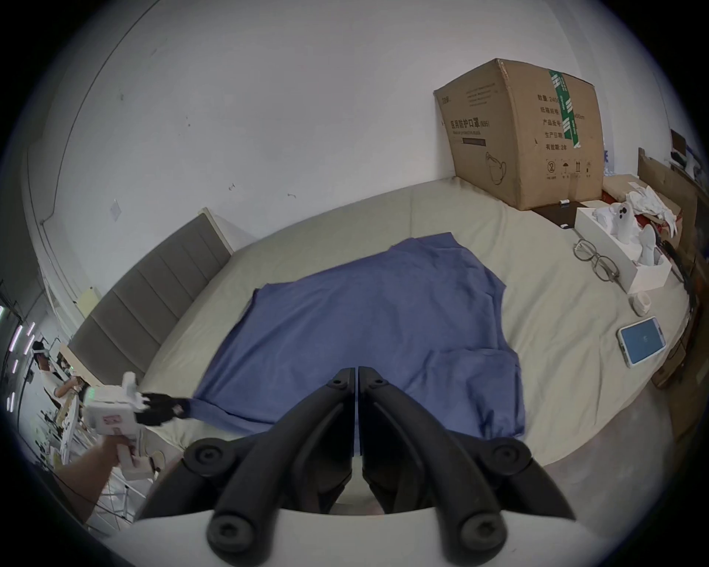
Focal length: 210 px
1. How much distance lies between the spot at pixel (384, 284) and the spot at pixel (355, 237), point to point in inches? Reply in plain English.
My estimate is 12.3 inches.
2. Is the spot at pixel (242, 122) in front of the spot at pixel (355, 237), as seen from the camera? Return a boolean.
false
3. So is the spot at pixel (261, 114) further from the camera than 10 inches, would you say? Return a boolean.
true
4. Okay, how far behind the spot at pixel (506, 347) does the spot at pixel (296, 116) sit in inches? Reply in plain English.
Looks like 22.8 inches.
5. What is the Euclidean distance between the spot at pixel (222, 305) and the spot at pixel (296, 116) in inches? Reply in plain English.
They're about 38.6 inches apart.
